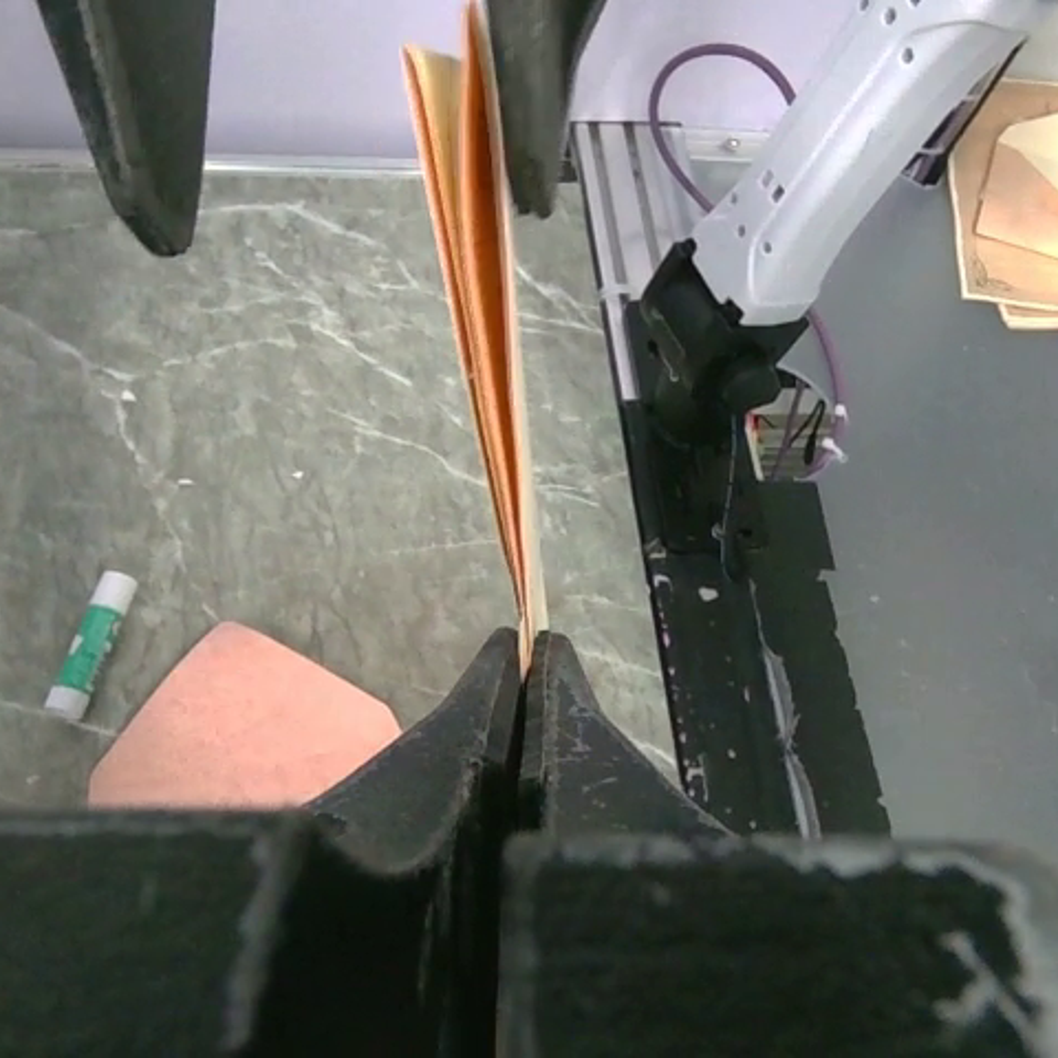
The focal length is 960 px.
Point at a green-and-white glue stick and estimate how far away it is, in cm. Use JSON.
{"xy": [91, 644], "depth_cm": 51.2}
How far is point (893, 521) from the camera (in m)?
0.647
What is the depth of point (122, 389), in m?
0.607
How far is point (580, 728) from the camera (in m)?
0.100
